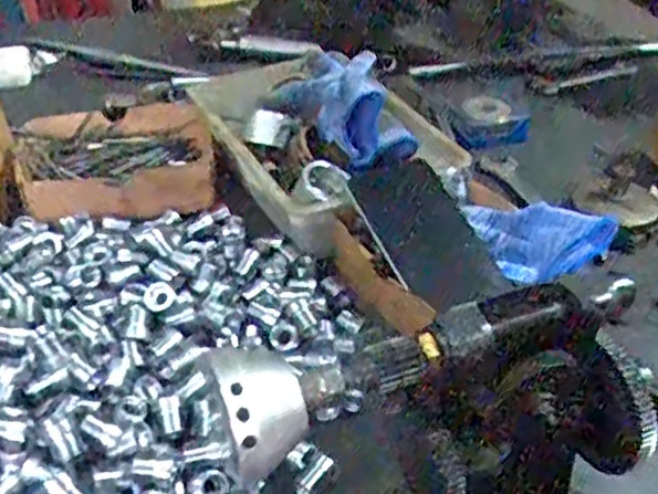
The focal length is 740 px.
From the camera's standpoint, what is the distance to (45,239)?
58.8cm

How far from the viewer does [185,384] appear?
1.553ft

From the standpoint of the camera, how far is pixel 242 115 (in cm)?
72.5

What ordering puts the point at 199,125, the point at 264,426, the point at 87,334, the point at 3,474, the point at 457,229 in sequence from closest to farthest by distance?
the point at 264,426, the point at 3,474, the point at 87,334, the point at 457,229, the point at 199,125

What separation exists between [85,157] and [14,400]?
12.01 inches

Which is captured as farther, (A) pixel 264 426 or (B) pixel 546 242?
(B) pixel 546 242

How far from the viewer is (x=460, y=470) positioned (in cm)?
44.3

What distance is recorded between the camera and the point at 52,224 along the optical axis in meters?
0.624

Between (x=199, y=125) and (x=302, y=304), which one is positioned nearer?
(x=302, y=304)

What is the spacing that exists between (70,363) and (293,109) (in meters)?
0.345

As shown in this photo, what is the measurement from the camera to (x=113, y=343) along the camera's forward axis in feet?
1.595

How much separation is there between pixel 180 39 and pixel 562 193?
0.528 metres

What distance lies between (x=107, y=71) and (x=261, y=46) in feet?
0.632

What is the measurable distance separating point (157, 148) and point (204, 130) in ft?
0.163

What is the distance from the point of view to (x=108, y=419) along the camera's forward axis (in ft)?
1.465

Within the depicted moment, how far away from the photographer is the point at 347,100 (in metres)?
0.657

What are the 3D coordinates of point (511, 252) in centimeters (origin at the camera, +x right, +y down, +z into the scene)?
(14.3, 0.4, 58.3)

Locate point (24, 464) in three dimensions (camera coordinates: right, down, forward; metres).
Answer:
(-0.171, 0.123, 0.418)

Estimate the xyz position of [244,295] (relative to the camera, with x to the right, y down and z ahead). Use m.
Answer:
(-0.064, 0.037, 0.563)

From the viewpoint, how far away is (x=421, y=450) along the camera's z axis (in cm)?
45.3

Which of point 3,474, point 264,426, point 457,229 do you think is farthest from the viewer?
point 457,229

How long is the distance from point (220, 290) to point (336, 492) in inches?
7.12

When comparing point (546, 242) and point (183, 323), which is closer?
point (183, 323)
